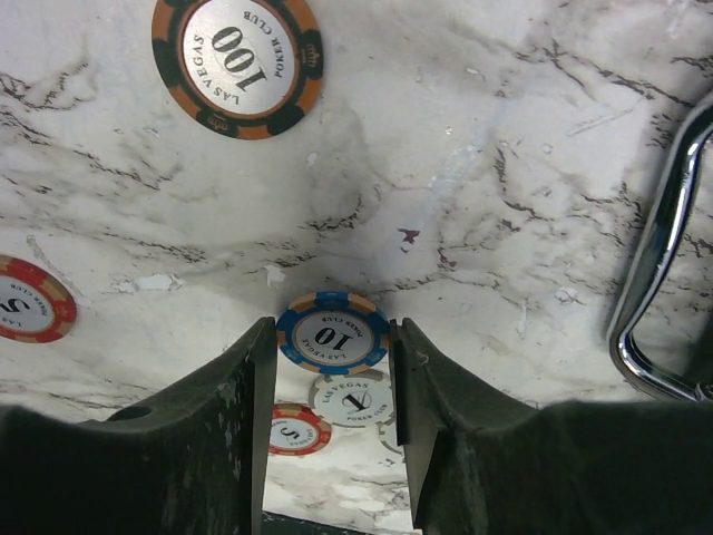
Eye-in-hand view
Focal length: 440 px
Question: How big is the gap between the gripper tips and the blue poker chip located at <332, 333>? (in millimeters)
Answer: 4 mm.

